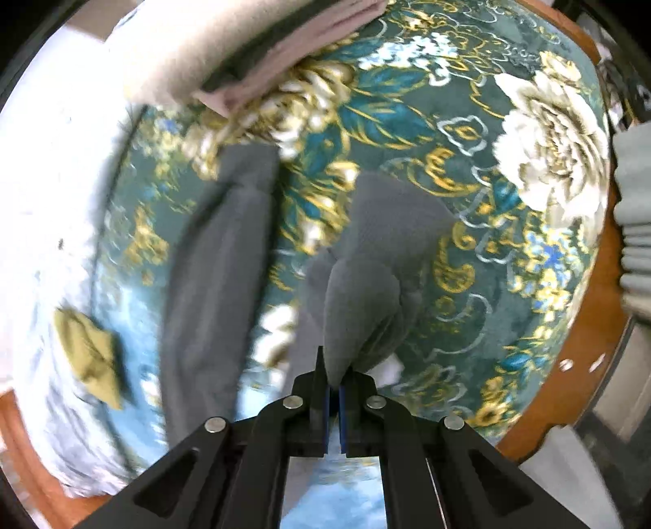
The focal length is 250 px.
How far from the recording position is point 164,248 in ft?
1.058

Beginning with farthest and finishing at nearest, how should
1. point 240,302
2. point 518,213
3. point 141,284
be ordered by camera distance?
point 141,284 > point 240,302 > point 518,213

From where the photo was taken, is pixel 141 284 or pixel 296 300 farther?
pixel 141 284

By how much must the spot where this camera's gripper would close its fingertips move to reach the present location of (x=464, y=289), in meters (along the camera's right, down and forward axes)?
(0.142, -0.028, 0.108)

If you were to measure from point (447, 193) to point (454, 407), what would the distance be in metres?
0.252

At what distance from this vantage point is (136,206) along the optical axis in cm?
32.9

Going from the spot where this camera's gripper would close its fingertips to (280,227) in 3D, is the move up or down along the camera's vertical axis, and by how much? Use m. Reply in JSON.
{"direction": "up", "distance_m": 0.098}

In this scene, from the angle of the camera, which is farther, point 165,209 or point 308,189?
point 165,209

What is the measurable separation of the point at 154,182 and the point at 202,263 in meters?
0.184

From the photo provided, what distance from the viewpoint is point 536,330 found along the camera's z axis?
220 millimetres

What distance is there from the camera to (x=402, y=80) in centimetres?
22.0

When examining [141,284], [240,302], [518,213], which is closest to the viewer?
[518,213]

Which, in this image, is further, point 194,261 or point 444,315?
point 194,261

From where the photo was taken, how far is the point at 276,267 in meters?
0.283

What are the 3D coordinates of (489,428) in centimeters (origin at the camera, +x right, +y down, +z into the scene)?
(21.8, 20.0, 24.1)

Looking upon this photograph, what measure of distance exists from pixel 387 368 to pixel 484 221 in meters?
0.195

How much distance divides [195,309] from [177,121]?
315 millimetres

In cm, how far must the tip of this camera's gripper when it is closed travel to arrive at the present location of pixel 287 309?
16.6

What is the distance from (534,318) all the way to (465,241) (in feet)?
0.436

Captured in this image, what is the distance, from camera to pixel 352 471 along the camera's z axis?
31.2 centimetres

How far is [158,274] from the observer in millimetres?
332

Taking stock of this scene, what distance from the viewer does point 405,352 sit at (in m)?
0.259

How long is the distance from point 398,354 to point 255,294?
0.181 meters

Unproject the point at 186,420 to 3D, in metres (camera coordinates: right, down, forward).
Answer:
(-0.263, 0.259, 0.353)

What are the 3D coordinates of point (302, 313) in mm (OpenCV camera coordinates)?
(-30, 37, 282)

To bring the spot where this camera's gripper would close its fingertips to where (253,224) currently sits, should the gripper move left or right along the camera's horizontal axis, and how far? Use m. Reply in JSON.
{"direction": "left", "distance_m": 0.089}

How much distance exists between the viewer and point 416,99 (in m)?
0.221
